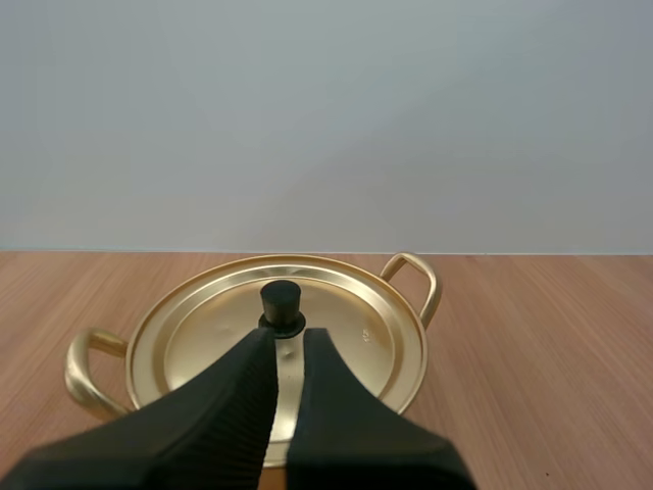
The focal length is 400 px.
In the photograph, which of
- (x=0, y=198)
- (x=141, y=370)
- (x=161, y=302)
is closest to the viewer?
(x=141, y=370)

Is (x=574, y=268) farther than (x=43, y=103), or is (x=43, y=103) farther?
(x=574, y=268)

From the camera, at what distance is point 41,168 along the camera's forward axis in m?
0.383

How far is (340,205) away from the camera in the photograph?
0.420 m

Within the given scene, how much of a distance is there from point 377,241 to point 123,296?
26.0 centimetres

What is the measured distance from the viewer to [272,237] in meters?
0.435

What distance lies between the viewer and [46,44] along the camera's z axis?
32.9 cm

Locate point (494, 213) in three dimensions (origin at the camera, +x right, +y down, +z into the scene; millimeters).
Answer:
(176, -33, 435)

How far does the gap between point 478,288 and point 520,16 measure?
24.8cm

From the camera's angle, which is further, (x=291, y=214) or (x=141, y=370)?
(x=291, y=214)

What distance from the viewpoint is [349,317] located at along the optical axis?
0.805ft

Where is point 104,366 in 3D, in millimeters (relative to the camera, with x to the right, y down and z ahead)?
(-168, 90, 289)

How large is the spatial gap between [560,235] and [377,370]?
350 mm

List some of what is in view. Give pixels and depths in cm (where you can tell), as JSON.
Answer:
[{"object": "pot", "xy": [74, 368], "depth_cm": 17.3}, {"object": "lid", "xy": [347, 316], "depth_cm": 24.6}, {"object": "black knob", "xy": [281, 304]}]

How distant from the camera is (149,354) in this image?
0.212 metres

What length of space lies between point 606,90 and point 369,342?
345 mm

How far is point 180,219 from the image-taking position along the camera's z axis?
41.9cm

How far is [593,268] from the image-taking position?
44.1 centimetres
